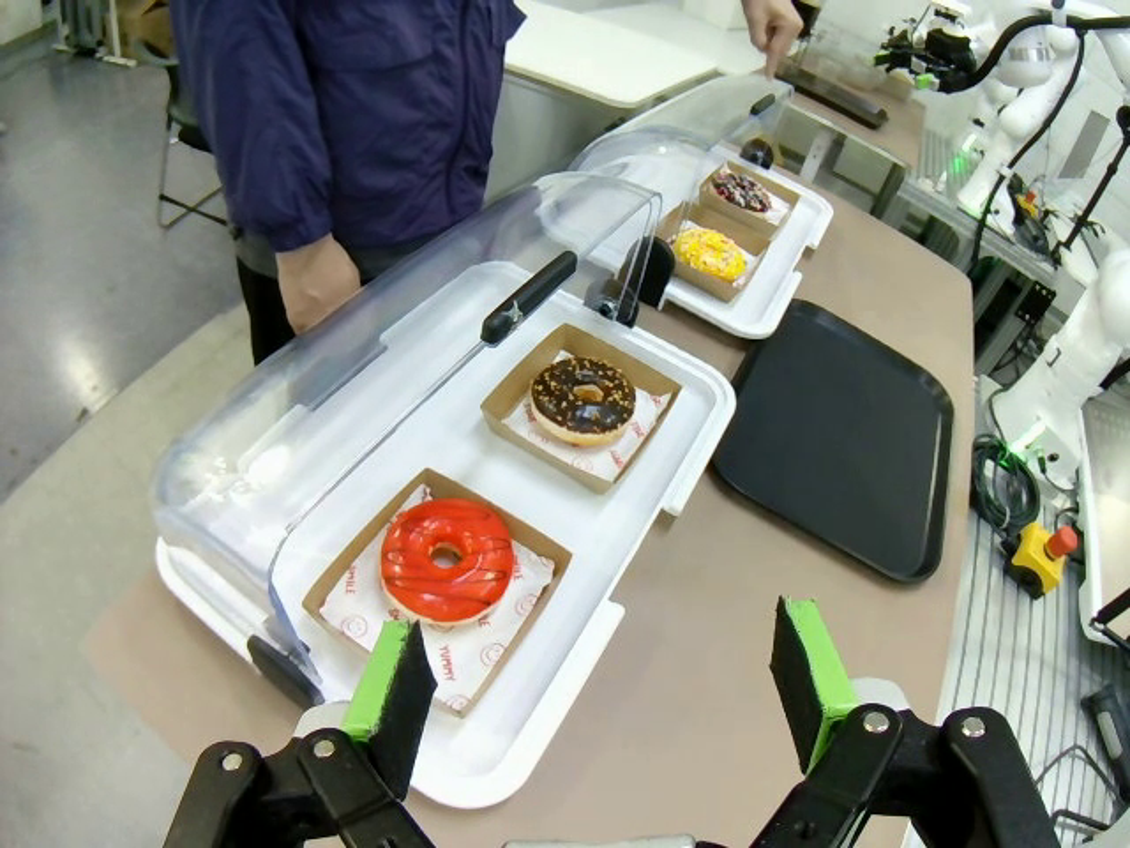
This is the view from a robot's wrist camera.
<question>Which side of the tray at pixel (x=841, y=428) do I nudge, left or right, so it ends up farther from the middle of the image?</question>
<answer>left</answer>
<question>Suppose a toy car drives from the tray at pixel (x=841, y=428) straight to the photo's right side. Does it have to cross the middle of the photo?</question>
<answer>no</answer>
